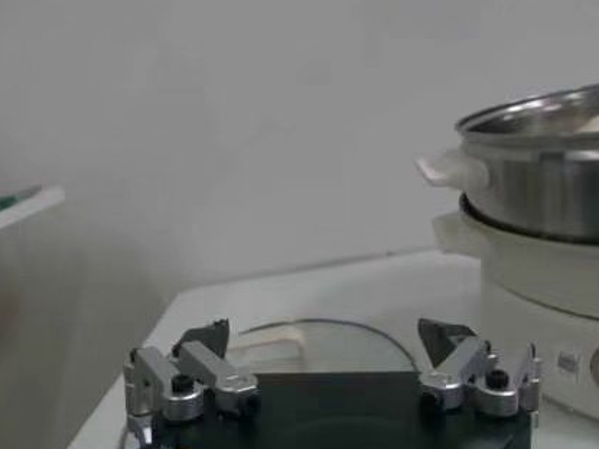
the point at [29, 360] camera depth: 86.2 centimetres
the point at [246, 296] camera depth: 70.1 centimetres
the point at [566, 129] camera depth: 50.3 centimetres
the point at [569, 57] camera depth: 64.2 centimetres
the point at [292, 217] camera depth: 74.3 centimetres
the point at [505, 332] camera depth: 39.3 centimetres
